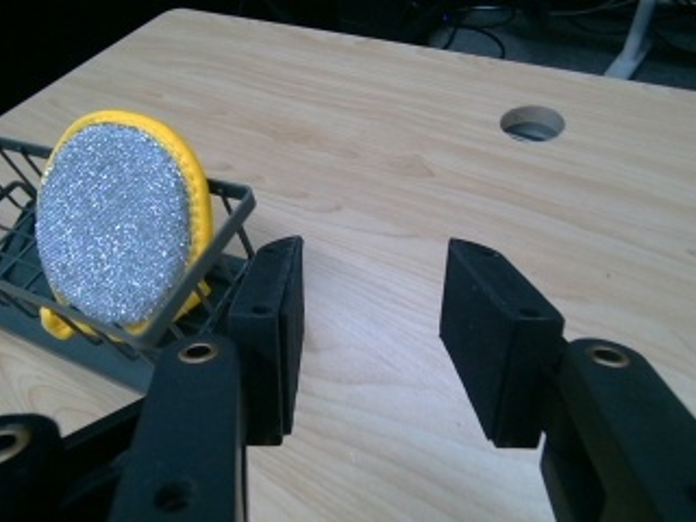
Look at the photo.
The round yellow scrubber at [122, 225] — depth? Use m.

0.226 meters

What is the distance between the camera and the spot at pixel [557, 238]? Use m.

0.313 meters

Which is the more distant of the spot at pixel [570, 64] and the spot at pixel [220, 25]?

The spot at pixel [570, 64]

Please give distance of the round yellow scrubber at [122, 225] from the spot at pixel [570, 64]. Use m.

1.672 meters

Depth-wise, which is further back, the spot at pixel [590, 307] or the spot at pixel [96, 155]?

The spot at pixel [590, 307]

